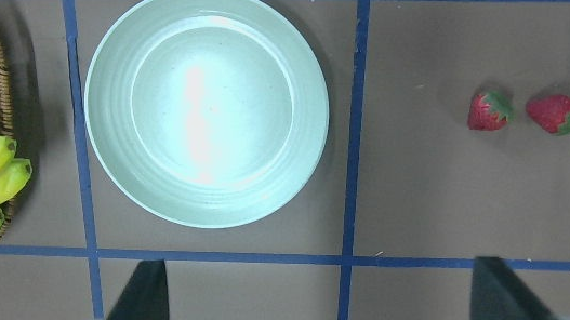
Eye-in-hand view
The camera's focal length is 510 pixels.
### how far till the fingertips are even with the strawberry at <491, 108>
about 0.247m

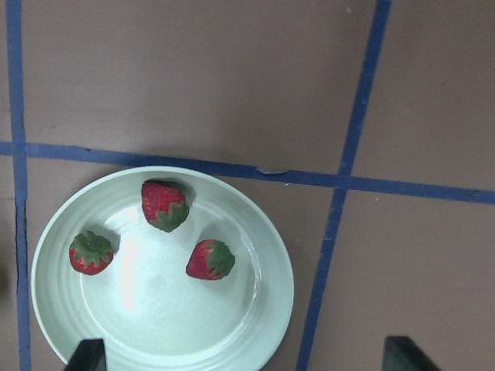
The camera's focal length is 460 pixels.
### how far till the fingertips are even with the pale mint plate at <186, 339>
about 0.205m

